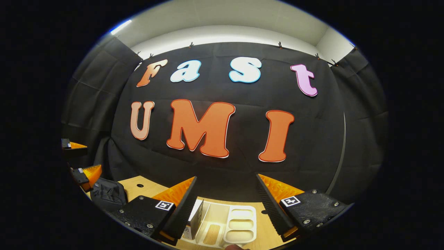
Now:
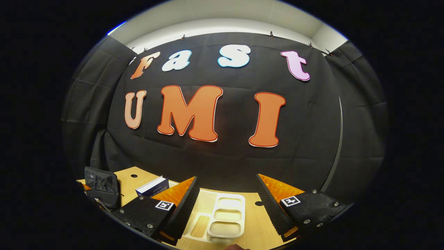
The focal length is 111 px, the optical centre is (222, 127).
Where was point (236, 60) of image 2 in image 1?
[247, 75]
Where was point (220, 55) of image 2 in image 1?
[231, 69]
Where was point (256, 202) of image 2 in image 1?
[262, 211]
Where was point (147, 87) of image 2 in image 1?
[154, 98]
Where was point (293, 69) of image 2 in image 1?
[302, 85]
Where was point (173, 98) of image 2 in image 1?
[184, 113]
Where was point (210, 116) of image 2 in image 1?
[222, 133]
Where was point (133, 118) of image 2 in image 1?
[140, 129]
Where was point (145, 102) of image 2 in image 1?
[153, 114]
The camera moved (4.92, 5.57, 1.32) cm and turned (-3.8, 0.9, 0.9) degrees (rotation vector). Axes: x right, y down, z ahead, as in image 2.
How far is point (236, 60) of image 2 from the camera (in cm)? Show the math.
Match in image 1: (247, 75)
Lens distortion: too large to triangulate
Depth ~ 51.8 cm
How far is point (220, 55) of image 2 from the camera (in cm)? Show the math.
Match in image 1: (231, 69)
Lens distortion: too large to triangulate
Depth ~ 53.7 cm
